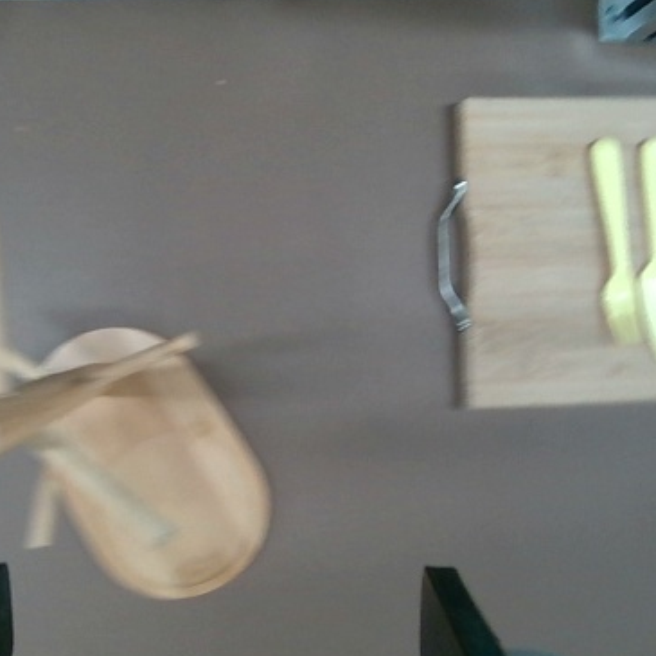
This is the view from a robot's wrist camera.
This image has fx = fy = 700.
Aligning the claw with the cutting board at pixel (538,345) in the gripper's frame takes 8.9 in to the right and 1.1 in up.
The along-axis distance from the fingertips to the cutting board at pixel (538,345) works out to 14.9 in.
